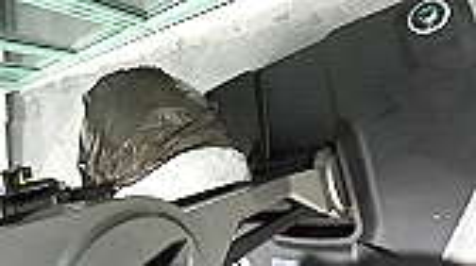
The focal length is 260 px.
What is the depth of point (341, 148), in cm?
43.3
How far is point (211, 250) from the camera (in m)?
0.22
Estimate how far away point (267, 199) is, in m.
0.31
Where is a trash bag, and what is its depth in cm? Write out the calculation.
Pixel: (151, 120)
Endpoints: (81, 143), (200, 99)
Span in the image = sqrt((200 - 81)**2 + (143 - 99)**2) = 127 px
Real span ~ 22.7 cm
Distance from the camera = focal length * real span / span in the image = 260 * 22.7 / 127 = 46.5 cm
